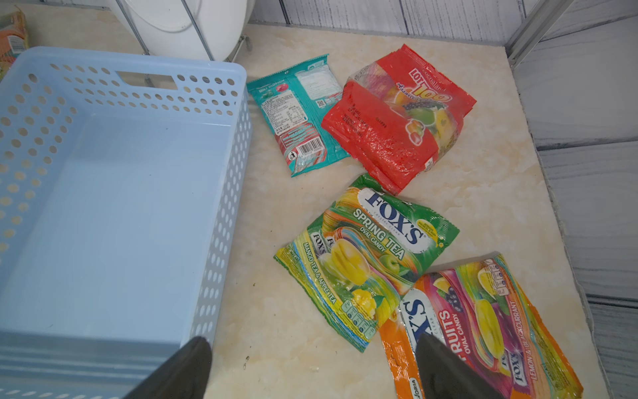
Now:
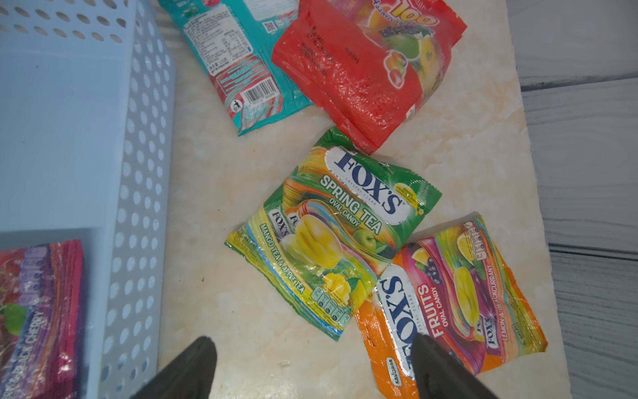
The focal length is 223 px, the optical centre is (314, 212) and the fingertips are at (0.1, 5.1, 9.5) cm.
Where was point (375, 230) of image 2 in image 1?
[399, 255]
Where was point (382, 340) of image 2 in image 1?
[405, 360]
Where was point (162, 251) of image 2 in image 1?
[228, 258]
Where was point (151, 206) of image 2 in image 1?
[228, 222]
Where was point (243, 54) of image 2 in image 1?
[300, 121]
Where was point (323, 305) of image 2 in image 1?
[352, 317]
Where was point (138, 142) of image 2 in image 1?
[229, 177]
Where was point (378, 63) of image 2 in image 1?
[401, 127]
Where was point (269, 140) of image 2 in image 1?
[314, 181]
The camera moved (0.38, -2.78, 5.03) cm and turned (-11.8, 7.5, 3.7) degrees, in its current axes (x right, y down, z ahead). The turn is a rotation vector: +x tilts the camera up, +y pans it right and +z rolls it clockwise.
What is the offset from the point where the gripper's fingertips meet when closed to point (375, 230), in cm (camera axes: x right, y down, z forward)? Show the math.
Same point in image 1: (399, 255)
Lens distortion: small
Corrected for the turn = (399, 255) rotated by (11.8, -7.5, -3.7) degrees = (367, 203)
Parallax in y = 203 − 230 = -27 px
Pixels from centre = 203 − 212 = -9 px
Depth = (focal length × move down − pixels from centre × move ahead) / parallax = (223 × (-2.78) − (-9) × 5.03) / (-27) = (-619.94 − (-45.27)) / (-27) = -574.67 / (-27) = 21.3 cm
Right of the camera = (x − centre x) × depth / focal length = (375 − 314) × 21.3 / 223 = 5.8 cm
Down from the camera = (y − centre y) × depth / focal length = (230 − 212) × 21.3 / 223 = 1.7 cm
From the fingertips = (right, down, depth) − fingertips = (5.8, 1.7, 21.3) − (0.1, 5.1, 9.5) = (5.7, -3.4, 11.8) cm
Is that point where the fingertips would close? no
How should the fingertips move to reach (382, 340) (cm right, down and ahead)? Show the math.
Same point in image 1: (405, 360)
Lens distortion: small
Corrected for the turn = (405, 360) rotated by (11.8, -7.5, -3.7) degrees = (372, 292)
Parallax in y = 292 − 340 = -48 px
Pixels from centre = 292 − 212 = 80 px
Depth = (focal length × move down − pixels from centre × move ahead) / parallax = (223 × (-2.78) − 80 × 5.03) / (-48) = (-619.94 − 402.4) / (-48) = -1022.34 / (-48) = 21.3 cm
Right of the camera ≈ 6.4 cm
Down from the camera ≈ 11.4 cm
From the fingertips = (right, down, depth) − fingertips = (6.4, 11.4, 21.3) − (0.1, 5.1, 9.5) = (6.3, 6.3, 11.8) cm
Is that point where the fingertips would close? no
